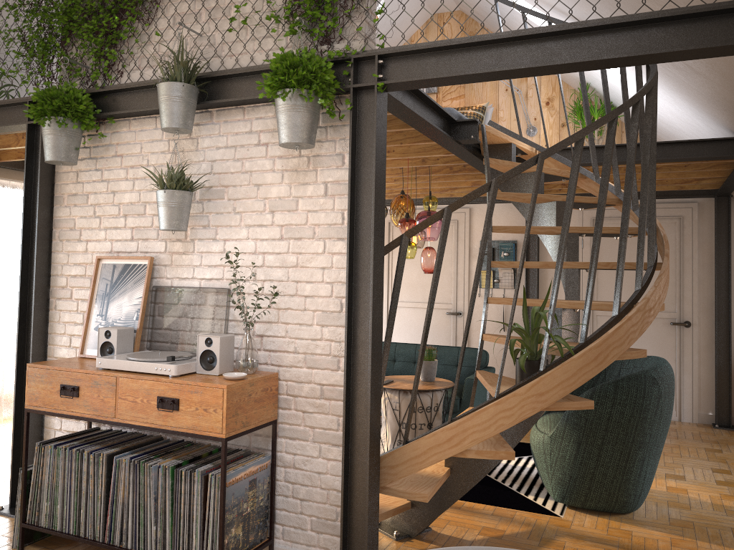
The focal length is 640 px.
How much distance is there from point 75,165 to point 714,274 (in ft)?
20.0

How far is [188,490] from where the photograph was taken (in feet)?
9.38

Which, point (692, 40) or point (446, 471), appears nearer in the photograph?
point (692, 40)

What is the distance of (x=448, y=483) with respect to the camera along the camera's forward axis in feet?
11.3

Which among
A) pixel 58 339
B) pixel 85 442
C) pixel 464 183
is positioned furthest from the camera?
pixel 464 183

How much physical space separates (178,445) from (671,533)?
2.83m

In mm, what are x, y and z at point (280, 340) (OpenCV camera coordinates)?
(-438, 469, 3218)

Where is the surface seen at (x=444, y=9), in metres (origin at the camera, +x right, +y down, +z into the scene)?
(0.95, -2.95, 7.84)

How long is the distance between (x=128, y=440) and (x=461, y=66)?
253cm

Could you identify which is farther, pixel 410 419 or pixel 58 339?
pixel 58 339

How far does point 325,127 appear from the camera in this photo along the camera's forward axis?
317 cm

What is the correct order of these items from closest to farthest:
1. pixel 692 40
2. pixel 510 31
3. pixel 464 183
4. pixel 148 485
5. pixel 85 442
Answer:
1. pixel 692 40
2. pixel 510 31
3. pixel 148 485
4. pixel 85 442
5. pixel 464 183

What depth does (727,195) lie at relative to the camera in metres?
6.47

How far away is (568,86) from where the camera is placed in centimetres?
727

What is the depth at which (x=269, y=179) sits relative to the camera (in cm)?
329

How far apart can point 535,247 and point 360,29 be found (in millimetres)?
4814

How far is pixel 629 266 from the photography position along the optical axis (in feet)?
11.9

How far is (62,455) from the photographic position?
10.5ft

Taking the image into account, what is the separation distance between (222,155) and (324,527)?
1971 millimetres

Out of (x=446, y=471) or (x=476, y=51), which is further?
(x=446, y=471)

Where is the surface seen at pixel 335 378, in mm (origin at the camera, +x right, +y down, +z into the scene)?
(-151, 634, 3082)

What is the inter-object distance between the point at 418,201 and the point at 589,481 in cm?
451

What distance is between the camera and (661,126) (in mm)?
5916
